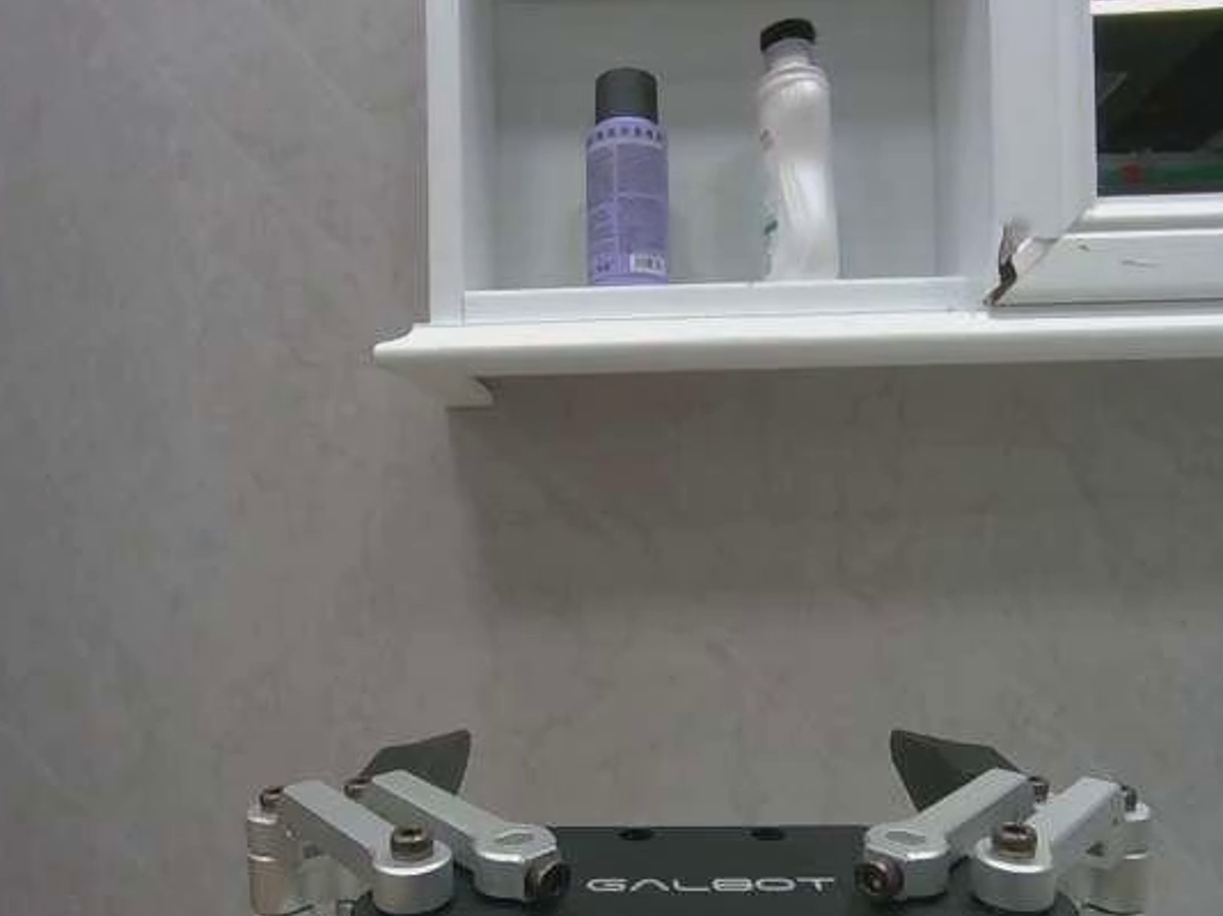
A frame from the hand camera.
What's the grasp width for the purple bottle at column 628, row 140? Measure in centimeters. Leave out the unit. 4
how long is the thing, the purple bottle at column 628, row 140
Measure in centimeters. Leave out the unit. 12
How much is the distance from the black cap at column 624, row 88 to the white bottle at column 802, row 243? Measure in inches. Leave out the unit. 5
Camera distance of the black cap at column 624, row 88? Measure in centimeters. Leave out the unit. 47
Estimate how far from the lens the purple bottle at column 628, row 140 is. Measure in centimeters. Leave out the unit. 46
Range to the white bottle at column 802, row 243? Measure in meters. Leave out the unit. 0.47
